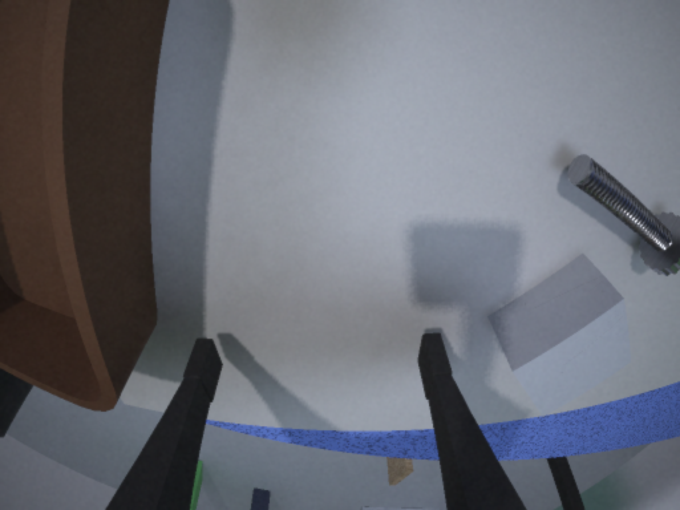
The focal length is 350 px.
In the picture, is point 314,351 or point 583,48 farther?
point 314,351

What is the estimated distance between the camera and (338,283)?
11.6 cm

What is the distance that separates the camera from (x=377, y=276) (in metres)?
0.115

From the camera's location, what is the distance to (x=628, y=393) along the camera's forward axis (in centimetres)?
17.1

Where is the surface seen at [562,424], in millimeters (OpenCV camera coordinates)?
(149, 113, 181)

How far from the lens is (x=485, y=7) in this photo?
0.228ft

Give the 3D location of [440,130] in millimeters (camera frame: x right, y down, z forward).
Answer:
(27, -34, 89)

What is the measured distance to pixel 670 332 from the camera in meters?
0.139

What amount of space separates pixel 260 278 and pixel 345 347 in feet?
0.144

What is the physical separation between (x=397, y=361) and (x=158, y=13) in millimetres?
146

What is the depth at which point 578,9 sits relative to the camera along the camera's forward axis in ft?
0.217

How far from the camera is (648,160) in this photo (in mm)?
89

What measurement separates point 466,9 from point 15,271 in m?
0.199

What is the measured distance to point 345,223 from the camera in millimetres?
104

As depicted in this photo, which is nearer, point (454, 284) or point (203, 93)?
point (203, 93)

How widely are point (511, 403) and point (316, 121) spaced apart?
16.7cm

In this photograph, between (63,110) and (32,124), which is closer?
(63,110)
